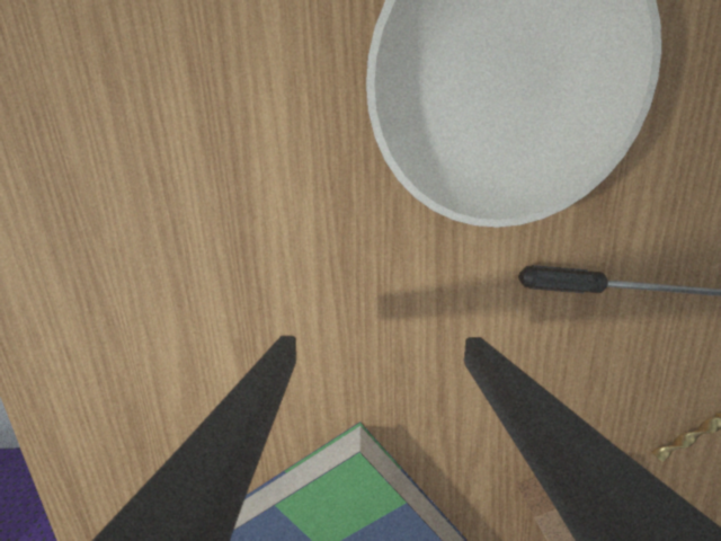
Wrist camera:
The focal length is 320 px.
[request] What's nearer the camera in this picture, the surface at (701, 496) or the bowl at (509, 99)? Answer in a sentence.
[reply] The nearer to the camera, of the surface at (701, 496) and the bowl at (509, 99), is the bowl at (509, 99).
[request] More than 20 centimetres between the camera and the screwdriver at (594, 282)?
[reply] nope
